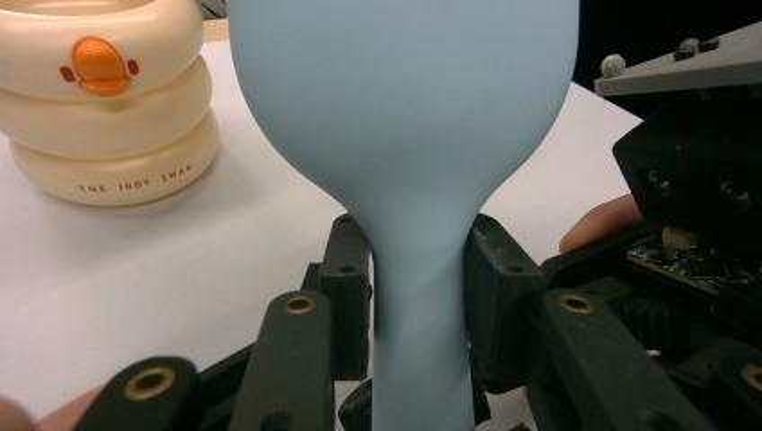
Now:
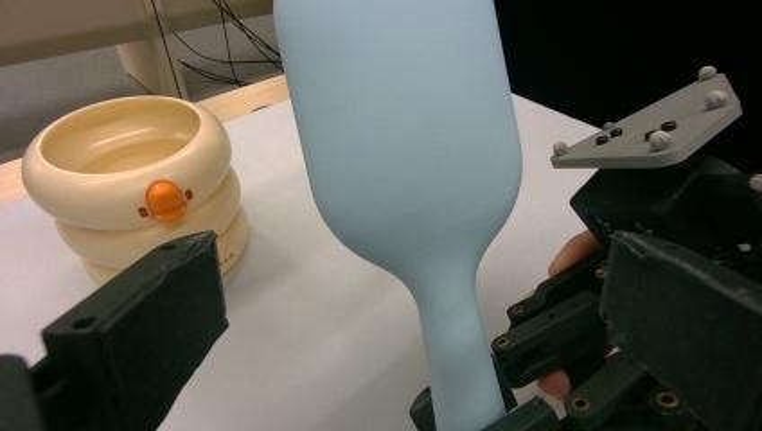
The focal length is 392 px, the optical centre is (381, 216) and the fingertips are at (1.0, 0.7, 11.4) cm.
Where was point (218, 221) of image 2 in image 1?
[176, 120]
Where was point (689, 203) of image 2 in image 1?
out of view
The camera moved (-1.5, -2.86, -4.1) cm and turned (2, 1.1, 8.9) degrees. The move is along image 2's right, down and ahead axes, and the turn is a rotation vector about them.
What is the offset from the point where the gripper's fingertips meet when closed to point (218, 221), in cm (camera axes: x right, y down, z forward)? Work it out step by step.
In image 1: (176, 120)
Lens distortion: small
Without the rotation = (176, 120) rotated by (-2, -1.1, -8.9) degrees = (156, 167)
Parallax in x = 156 - 218 = -62 px
Pixels from centre = 156 - 381 = -225 px
Depth = (focal length * move right - pixels from centre * move ahead) / parallax = (392 * (-1.5) - (-225) * (-4.1)) / (-62) = (-588 - 922.5) / (-62) = -1510.5 / (-62) = 24.4 cm
Right of the camera = (x - centre x) * depth / focal length = (218 - 381) * 24.4 / 392 = -10.1 cm
Down from the camera = (y - centre y) * depth / focal length = (221 - 216) * 24.4 / 392 = 0.3 cm
From the fingertips = (right, down, depth) - fingertips = (-10.1, 0.3, 24.4) - (1.0, 0.7, 11.4) = (-11.1, -0.4, 13.0) cm
Between the fingers? no
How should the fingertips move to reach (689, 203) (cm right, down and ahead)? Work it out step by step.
In image 1: out of view, so can't triangulate
Depth ≈ 12.6 cm
Right of the camera = (x - centre x) * depth / focal length = (689 - 381) * 12.6 / 392 = 9.9 cm
Down from the camera = (y - centre y) * depth / focal length = (203 - 216) * 12.6 / 392 = -0.4 cm
From the fingertips = (right, down, depth) - fingertips = (9.9, -0.4, 12.6) - (1.0, 0.7, 11.4) = (8.9, -1.1, 1.2) cm
Between the fingers? no
